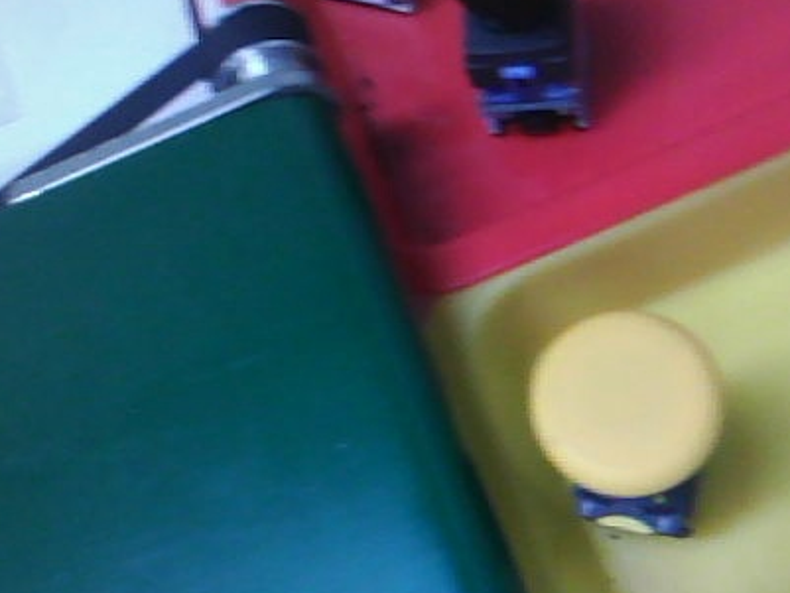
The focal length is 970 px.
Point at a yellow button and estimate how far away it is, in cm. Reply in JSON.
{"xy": [625, 410], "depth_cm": 19.2}
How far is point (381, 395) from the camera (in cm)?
20.9
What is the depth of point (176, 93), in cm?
23.9
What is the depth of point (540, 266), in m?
0.25
